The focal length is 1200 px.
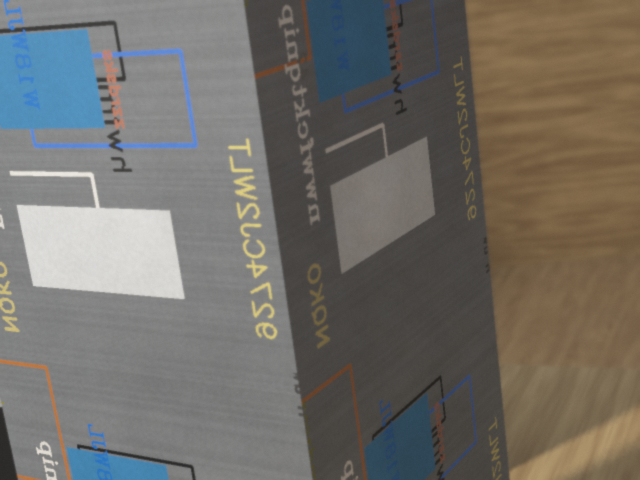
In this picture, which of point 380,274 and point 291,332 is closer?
point 291,332

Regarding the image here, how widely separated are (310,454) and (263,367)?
16 mm

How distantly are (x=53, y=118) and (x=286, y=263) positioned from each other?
0.049 meters

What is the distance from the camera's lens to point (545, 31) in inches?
114.73

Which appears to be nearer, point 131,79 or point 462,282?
point 131,79

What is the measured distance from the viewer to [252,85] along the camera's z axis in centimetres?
17.9

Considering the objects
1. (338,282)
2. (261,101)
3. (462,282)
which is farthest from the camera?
(462,282)

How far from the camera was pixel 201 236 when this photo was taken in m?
0.193

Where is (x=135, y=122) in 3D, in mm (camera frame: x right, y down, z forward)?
(-30, -19, 193)

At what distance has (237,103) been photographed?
18.1 centimetres

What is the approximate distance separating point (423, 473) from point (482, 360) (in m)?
0.032

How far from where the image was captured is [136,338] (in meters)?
0.208

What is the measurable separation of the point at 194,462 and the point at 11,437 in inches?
1.81

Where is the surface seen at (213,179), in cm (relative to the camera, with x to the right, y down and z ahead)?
(-1.7, -1.0, 18.8)

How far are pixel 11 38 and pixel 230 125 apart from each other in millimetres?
46

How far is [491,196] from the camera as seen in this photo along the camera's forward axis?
9.987 ft

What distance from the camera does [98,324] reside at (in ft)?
0.696

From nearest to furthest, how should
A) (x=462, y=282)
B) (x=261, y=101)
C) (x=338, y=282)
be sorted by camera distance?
(x=261, y=101) < (x=338, y=282) < (x=462, y=282)

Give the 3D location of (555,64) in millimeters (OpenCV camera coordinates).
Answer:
(578, -430, 2935)

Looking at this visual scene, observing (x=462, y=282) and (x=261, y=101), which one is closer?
(x=261, y=101)

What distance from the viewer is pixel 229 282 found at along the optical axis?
19.3cm

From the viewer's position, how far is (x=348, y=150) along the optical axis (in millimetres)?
202
